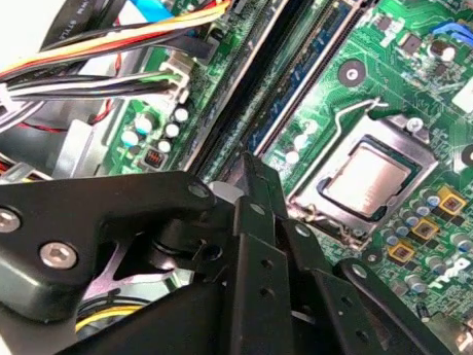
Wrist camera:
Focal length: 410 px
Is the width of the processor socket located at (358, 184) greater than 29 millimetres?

Yes

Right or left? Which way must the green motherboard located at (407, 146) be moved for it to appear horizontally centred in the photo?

Left

